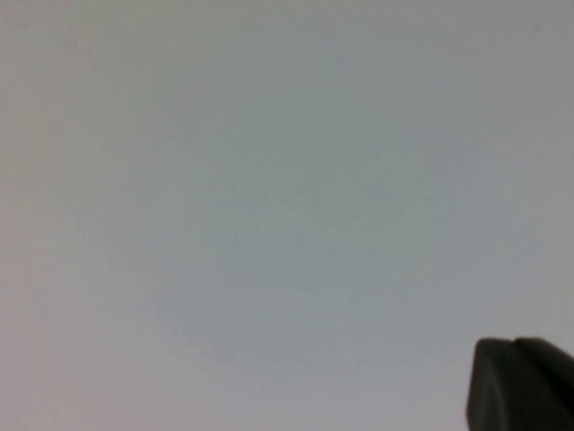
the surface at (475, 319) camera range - 50.9 centimetres
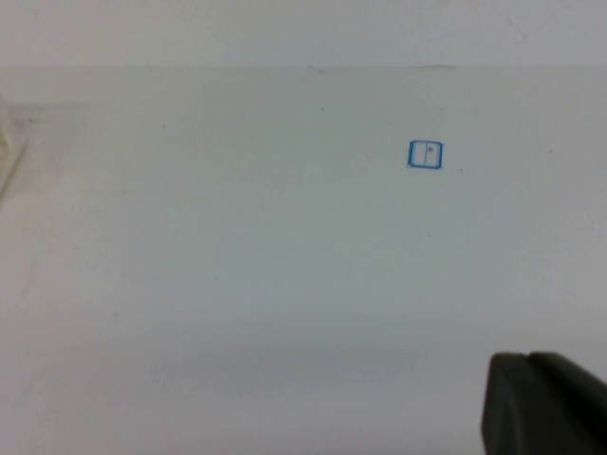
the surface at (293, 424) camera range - 28.5 centimetres
